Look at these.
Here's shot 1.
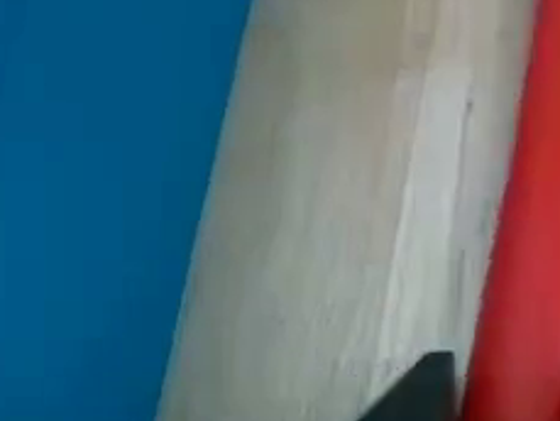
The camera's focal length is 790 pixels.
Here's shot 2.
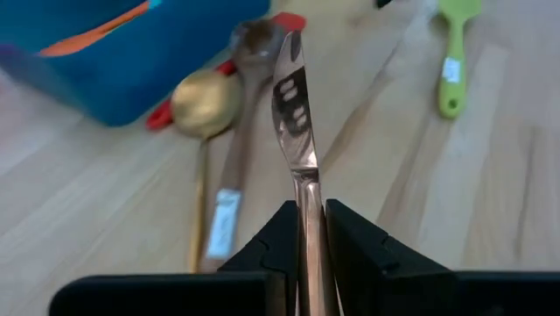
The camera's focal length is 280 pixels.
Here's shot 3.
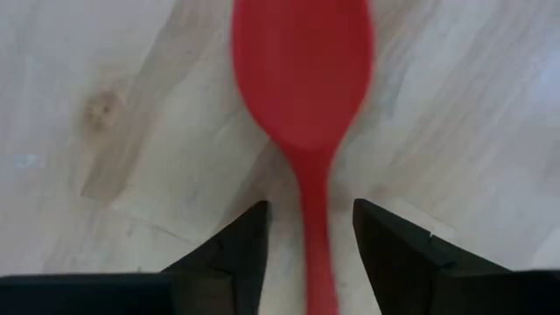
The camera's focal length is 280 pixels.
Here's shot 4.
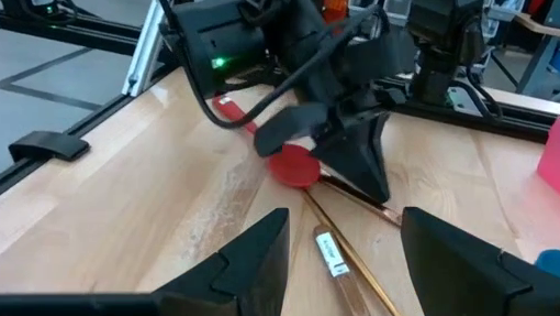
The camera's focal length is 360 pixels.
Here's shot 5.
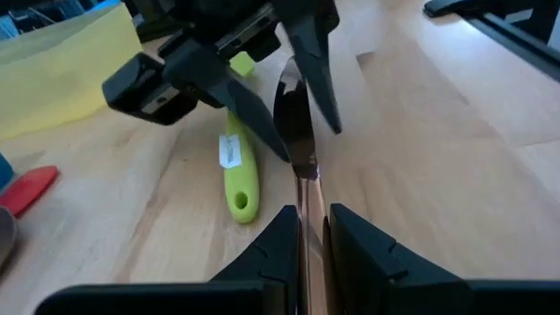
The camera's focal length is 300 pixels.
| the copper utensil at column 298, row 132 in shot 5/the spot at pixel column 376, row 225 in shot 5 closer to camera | The spot at pixel column 376, row 225 in shot 5 |
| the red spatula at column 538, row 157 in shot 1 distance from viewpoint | 10.3 centimetres |
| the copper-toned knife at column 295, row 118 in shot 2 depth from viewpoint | 12.7 centimetres |
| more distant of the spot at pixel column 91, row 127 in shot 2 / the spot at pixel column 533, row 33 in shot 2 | The spot at pixel column 533, row 33 in shot 2 |
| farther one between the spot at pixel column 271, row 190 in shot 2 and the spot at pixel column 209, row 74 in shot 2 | The spot at pixel column 209, row 74 in shot 2 |
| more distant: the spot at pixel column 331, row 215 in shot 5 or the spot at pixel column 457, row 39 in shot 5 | The spot at pixel column 457, row 39 in shot 5 |
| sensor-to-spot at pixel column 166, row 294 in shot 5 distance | 3.5 centimetres |
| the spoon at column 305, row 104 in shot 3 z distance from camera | 9.5 centimetres |
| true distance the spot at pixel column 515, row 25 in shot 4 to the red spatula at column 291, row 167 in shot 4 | 242.7 centimetres |
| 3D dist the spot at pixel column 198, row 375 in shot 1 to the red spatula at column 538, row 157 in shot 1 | 5.5 centimetres |
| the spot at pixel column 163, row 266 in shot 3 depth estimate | 10.9 centimetres |
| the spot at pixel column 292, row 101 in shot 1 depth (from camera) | 12.4 centimetres |
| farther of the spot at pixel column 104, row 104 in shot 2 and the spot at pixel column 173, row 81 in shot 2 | The spot at pixel column 173, row 81 in shot 2 |
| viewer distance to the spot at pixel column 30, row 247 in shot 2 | 16.4 centimetres |
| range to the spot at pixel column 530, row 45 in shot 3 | 10.1 centimetres |
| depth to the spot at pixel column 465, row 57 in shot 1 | 11.8 centimetres |
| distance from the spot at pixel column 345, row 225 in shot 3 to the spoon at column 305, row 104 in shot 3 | 5.2 centimetres |
